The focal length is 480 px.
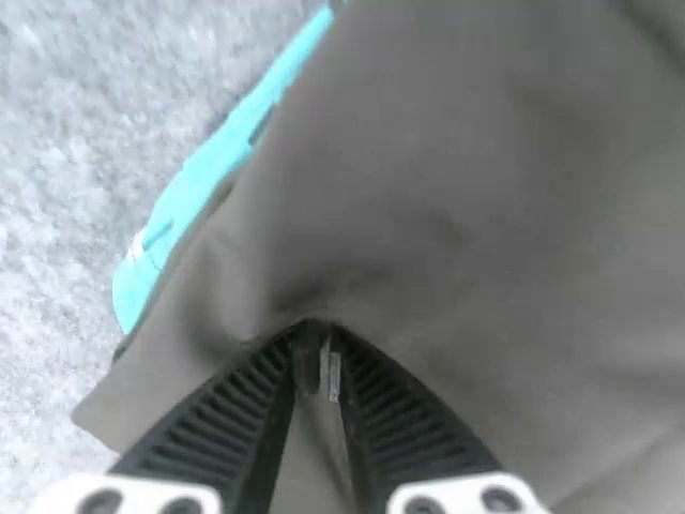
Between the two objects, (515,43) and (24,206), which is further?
(24,206)

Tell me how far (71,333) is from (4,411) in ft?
0.204

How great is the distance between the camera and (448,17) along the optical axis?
4.86 inches

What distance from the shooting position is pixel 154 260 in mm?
150

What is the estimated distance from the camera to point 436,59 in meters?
0.127

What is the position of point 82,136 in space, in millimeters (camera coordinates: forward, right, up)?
(173, -96, 43)

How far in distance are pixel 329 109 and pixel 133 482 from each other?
0.098m

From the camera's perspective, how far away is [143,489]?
73 mm

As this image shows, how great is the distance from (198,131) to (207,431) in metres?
0.114

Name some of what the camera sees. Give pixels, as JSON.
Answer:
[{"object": "dark shirt", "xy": [460, 215]}]

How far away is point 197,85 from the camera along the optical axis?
0.539ft

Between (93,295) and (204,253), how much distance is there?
0.090 m

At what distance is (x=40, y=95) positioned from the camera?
0.549 ft

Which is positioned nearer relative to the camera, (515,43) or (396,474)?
(396,474)

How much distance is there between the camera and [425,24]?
12.4cm

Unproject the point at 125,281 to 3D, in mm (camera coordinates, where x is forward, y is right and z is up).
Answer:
(158, -74, -8)

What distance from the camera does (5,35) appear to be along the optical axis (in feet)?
0.524

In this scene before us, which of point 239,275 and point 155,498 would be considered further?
point 239,275
